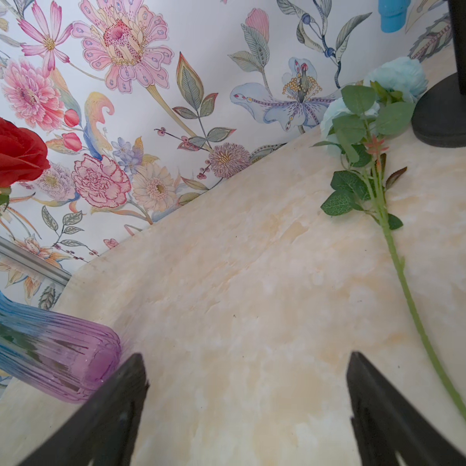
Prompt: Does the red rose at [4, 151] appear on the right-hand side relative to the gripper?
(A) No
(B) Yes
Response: (A) No

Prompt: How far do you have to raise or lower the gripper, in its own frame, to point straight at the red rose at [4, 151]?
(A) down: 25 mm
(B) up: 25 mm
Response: (B) up: 25 mm

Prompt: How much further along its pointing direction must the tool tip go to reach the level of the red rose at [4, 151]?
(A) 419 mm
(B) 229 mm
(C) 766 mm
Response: (B) 229 mm

